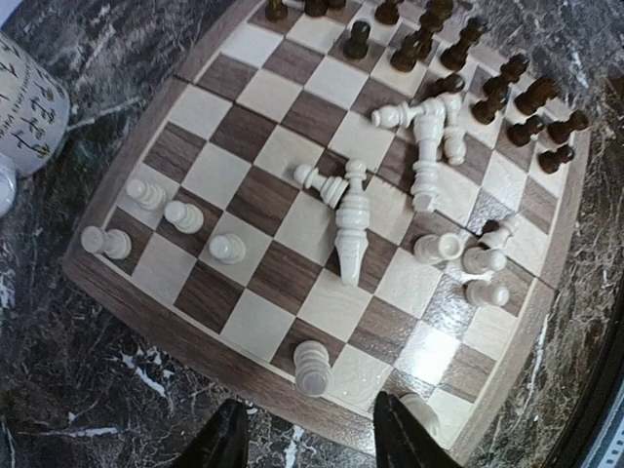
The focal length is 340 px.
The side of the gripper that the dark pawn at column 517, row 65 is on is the right.
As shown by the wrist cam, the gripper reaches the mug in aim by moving up.
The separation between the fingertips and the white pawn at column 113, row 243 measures 5.4 in.
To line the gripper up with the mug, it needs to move 7.2 in left.
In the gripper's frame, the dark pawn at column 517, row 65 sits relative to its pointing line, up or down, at 4.6 in up.
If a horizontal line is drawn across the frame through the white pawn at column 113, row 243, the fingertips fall below it.
